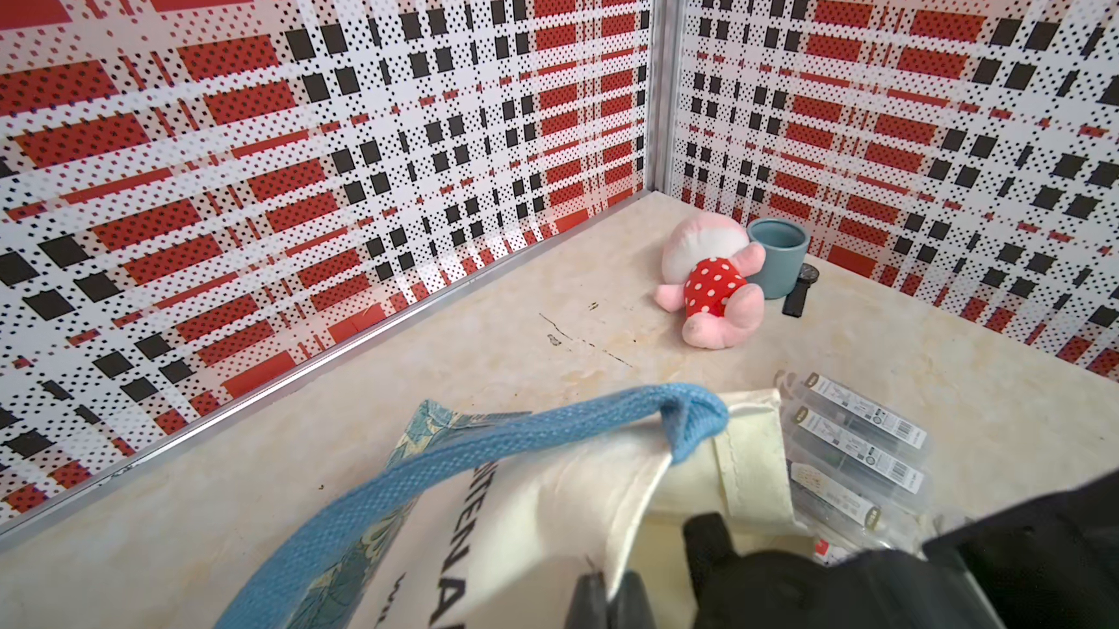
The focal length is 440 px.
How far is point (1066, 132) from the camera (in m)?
0.453
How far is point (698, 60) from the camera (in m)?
0.685
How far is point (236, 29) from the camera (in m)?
0.362
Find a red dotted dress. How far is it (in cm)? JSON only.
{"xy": [713, 282], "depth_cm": 49.3}
